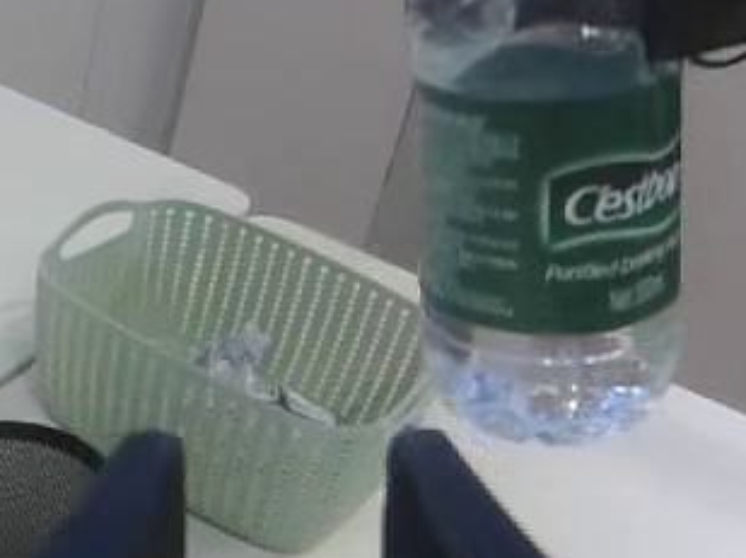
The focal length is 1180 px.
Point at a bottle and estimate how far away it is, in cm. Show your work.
Position in the image: (549, 117)
Edges: (413, 52), (645, 54)
Apparent size = √((645 - 413)² + (54 - 52)²) = 232 px
Physical size ≈ 4.8 cm
Depth = focal length × physical size / apparent size = 1180 × 4.8 / 232 = 24.4 cm
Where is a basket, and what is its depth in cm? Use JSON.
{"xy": [191, 274], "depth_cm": 75.0}
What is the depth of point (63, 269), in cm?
66.9
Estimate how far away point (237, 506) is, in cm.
60.5
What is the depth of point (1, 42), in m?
1.560
